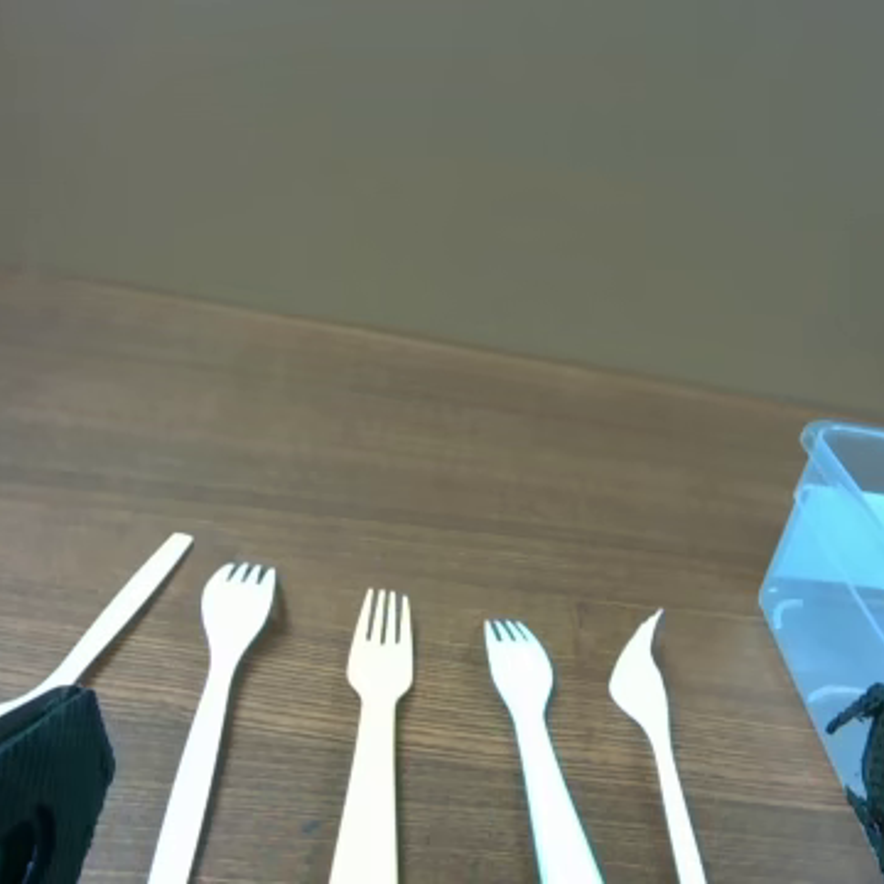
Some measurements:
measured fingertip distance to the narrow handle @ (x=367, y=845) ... 0.193 meters
